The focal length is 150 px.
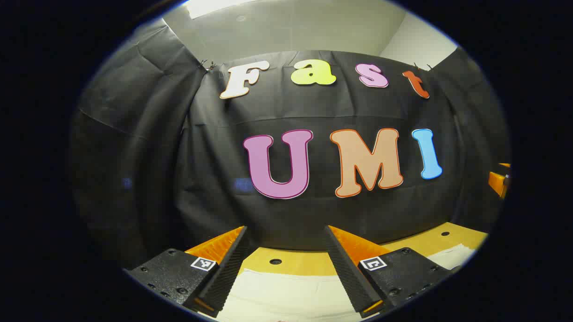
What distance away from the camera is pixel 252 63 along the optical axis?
0.703 meters

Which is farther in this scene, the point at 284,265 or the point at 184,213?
the point at 184,213

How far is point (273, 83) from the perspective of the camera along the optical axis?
655mm

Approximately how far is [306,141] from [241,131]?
0.293 m

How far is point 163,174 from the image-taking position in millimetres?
570

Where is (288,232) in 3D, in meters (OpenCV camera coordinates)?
(0.009, 0.352, 0.577)

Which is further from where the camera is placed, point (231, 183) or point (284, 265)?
point (231, 183)

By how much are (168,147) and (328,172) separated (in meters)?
0.800

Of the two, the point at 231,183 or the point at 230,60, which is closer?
the point at 231,183

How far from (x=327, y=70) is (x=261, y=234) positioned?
97.5cm

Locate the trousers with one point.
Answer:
(288,294)

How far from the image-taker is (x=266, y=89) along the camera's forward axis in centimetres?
65.4

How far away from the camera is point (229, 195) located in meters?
0.625

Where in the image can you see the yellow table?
[298,264]

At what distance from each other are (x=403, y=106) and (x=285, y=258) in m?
0.992

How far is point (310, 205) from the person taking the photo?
22.15 inches

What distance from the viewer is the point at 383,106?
1.791 ft

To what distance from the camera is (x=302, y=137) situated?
580 mm

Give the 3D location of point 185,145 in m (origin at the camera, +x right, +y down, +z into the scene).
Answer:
(-0.537, -0.095, 0.658)
